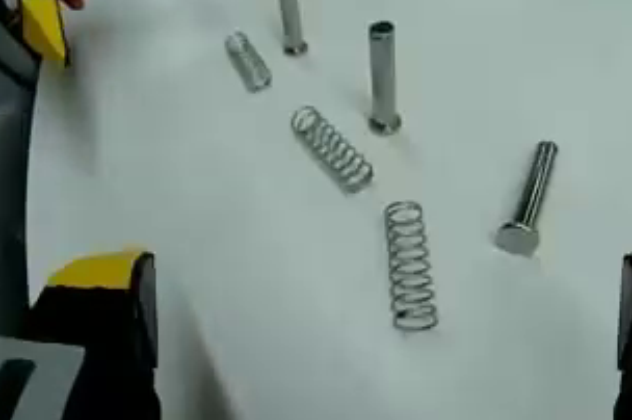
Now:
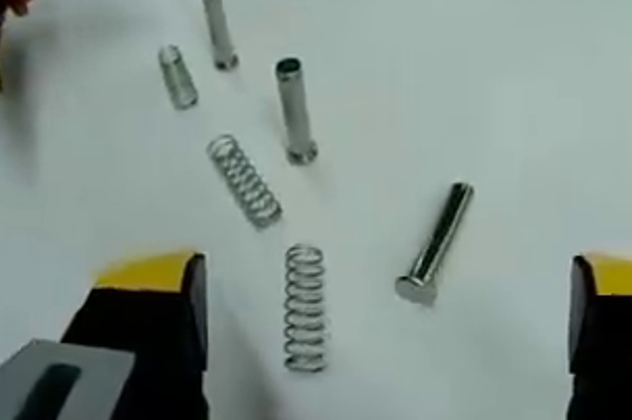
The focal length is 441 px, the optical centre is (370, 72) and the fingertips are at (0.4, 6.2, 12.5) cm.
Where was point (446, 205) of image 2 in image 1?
[534, 161]
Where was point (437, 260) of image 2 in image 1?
[535, 209]
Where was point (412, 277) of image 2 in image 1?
[517, 223]
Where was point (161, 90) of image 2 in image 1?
[230, 74]
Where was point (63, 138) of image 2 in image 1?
[126, 126]
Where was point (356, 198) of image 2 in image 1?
[445, 160]
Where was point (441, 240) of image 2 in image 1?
[536, 191]
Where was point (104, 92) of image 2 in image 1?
[168, 82]
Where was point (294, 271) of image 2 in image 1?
[394, 228]
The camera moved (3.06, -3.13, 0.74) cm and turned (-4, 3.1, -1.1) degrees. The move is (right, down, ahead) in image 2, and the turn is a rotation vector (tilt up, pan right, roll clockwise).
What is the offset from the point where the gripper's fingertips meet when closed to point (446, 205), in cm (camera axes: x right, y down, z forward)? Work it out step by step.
Same point in image 1: (534, 161)
Lens distortion: small
With the camera's turn undone = (534, 161) rotated by (4, -3.1, 1.1) degrees = (504, 131)
Shift in y = 131 - 205 = -74 px
Pixels from centre = 131 - 72 = 59 px
Depth = (focal length * move down - pixels from centre * move ahead) / shift = (441 * (-3.13) - 59 * 0.74) / (-74) = (-1380.33 - 43.66) / (-74) = -1423.99 / (-74) = 19.2 cm
Right of the camera: about 3.5 cm
Down from the camera: about 6.1 cm
From the fingertips = (right, down, depth) - fingertips = (3.5, 6.1, 19.2) - (0.4, 6.2, 12.5) = (3.1, -0.1, 6.7) cm
Between the fingers? no
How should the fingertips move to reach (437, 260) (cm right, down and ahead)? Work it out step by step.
Same point in image 1: (535, 209)
Lens distortion: noticeable, but triangulation still works here
With the camera's turn undone = (535, 209) rotated by (4, -3.1, 1.1) degrees = (503, 177)
Shift in y = 177 - 260 = -83 px
Pixels from centre = 177 - 72 = 105 px
Depth = (focal length * move down - pixels from centre * move ahead) / shift = (441 * (-3.13) - 105 * 0.74) / (-83) = (-1380.33 - 77.7) / (-83) = -1458.03 / (-83) = 17.6 cm
Right of the camera: about 2.9 cm
Down from the camera: about 8.1 cm
From the fingertips = (right, down, depth) - fingertips = (2.9, 8.1, 17.6) - (0.4, 6.2, 12.5) = (2.5, 1.9, 5.1) cm
Between the fingers? no
